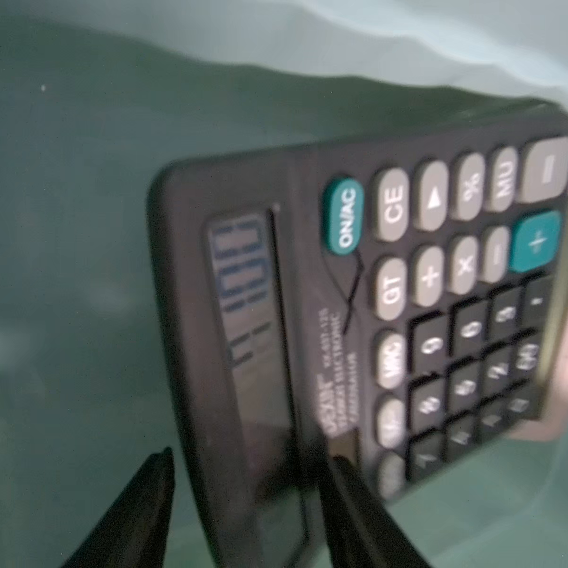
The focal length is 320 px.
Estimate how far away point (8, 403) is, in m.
0.10
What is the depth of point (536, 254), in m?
0.11
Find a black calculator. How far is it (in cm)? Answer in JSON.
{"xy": [353, 265], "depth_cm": 8.3}
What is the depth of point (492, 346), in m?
0.11
